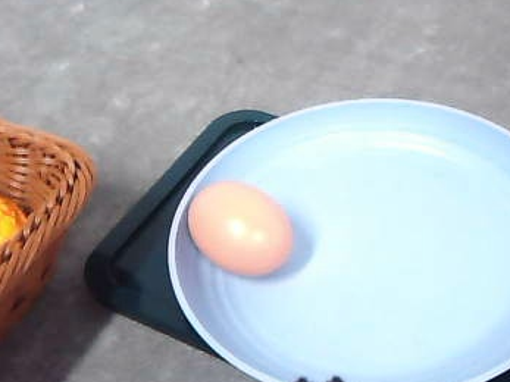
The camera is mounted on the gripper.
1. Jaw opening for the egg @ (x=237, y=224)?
2.2 inches
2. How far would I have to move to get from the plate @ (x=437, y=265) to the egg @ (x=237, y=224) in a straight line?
4.0 inches
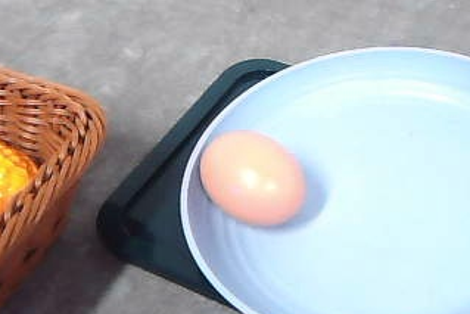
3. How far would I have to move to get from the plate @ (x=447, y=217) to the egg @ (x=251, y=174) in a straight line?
3.9 inches
